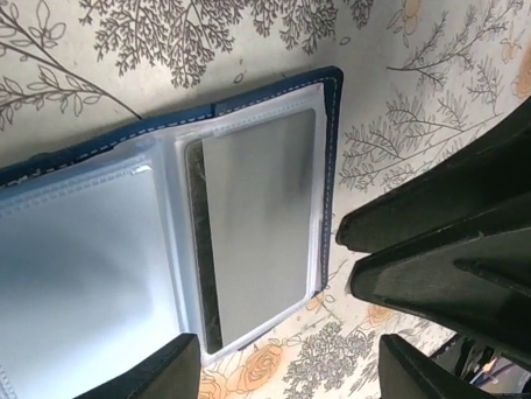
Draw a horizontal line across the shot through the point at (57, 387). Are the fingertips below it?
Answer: no
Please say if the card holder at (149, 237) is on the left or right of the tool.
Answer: left
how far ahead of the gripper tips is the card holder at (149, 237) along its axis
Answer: 2.3cm
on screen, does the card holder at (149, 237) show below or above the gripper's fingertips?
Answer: above
